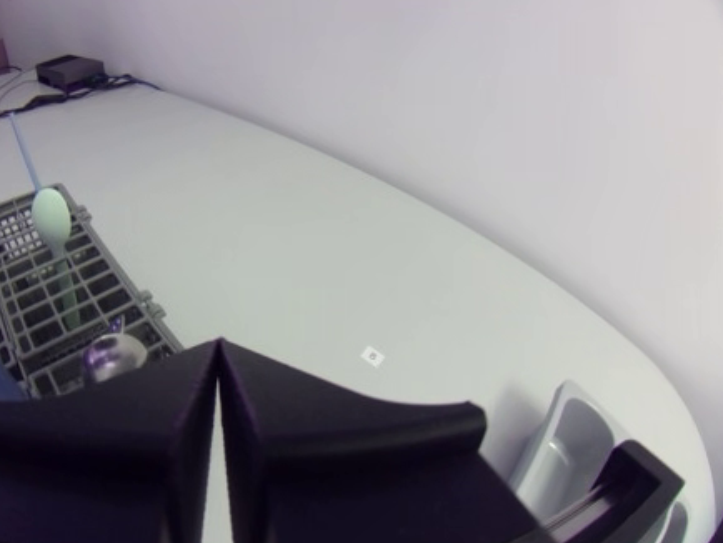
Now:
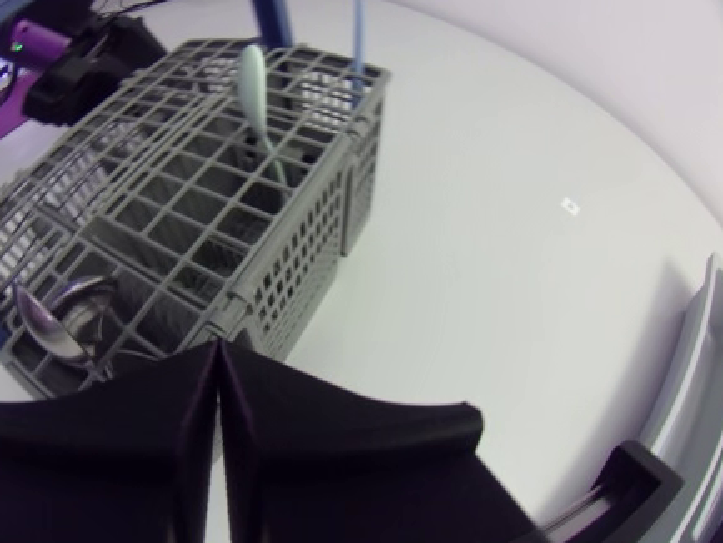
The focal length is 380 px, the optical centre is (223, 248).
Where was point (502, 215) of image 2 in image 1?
hidden
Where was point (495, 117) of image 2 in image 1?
[304, 258]
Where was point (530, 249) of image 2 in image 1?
hidden
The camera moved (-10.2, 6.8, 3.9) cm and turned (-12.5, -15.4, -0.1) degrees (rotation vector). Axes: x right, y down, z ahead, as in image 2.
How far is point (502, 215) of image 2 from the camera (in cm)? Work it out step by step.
Same point in image 1: hidden, so can't triangulate
Depth: about 24.1 cm
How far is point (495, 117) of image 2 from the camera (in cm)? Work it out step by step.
Same point in image 1: (304, 258)
Lens distortion: too large to triangulate
Depth: about 30.5 cm
